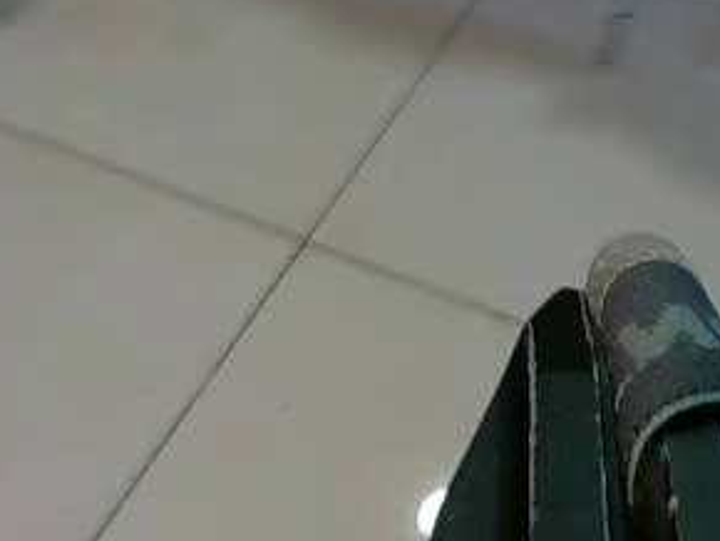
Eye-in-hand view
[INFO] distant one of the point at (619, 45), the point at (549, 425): The point at (619, 45)
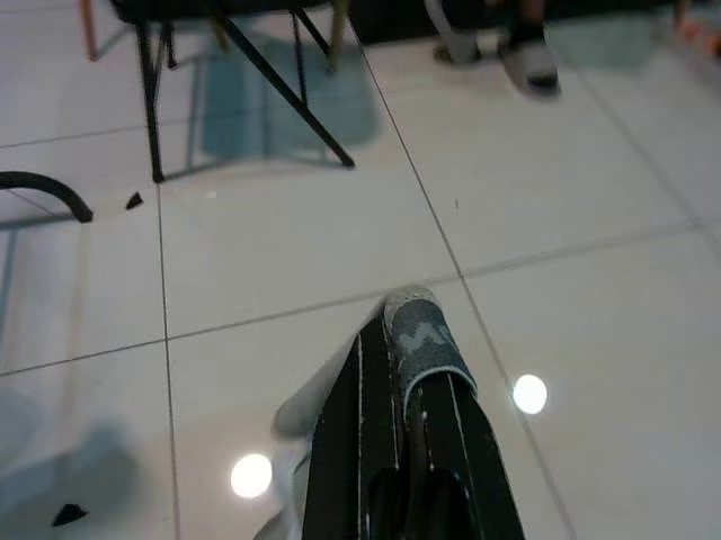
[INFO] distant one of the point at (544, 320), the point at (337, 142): The point at (337, 142)
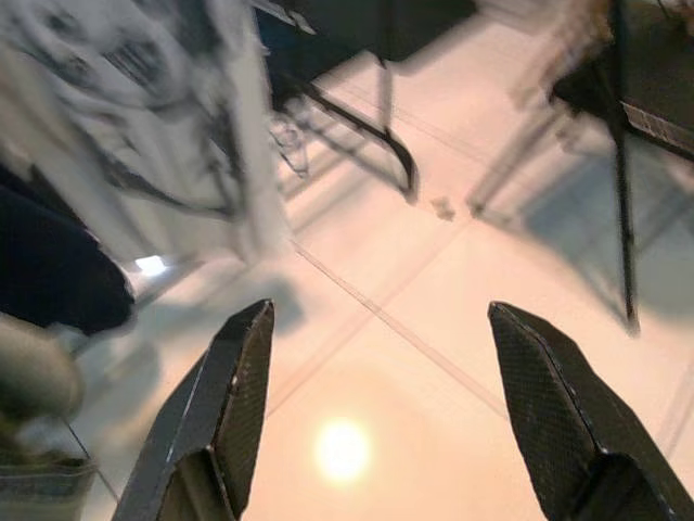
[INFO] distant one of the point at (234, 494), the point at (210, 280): The point at (210, 280)
